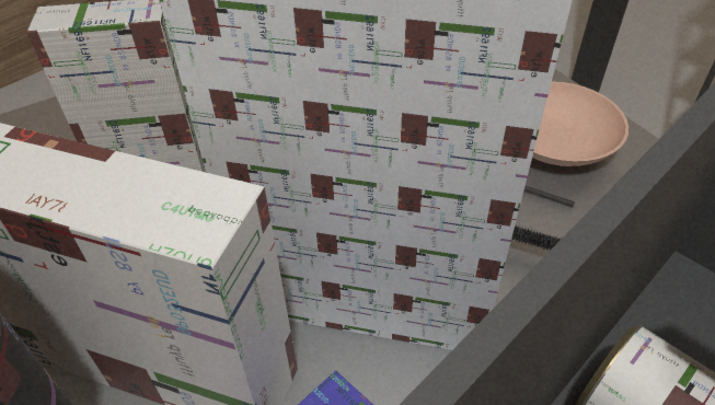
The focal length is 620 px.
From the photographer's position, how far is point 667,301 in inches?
19.29

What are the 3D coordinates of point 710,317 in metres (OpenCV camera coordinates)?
(0.275, 0.090, 0.479)

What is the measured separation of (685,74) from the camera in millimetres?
2208

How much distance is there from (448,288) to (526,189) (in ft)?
0.672

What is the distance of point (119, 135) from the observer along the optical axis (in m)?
0.517

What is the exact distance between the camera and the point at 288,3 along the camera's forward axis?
285 millimetres

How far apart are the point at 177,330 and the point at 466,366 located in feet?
0.616

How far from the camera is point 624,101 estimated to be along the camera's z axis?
6.918 feet

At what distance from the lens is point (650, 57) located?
228.7 centimetres

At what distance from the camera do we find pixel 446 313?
17.05 inches

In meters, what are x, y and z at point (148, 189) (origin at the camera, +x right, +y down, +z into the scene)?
(-0.108, -0.006, 0.317)

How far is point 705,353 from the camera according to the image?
458mm

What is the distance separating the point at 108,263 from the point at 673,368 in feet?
1.079

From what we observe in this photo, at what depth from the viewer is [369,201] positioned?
1.209 ft

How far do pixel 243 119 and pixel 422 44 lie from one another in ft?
0.370

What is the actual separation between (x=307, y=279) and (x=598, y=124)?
0.367m

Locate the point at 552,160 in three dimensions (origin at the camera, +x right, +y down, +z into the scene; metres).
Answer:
(0.181, -0.039, 0.574)
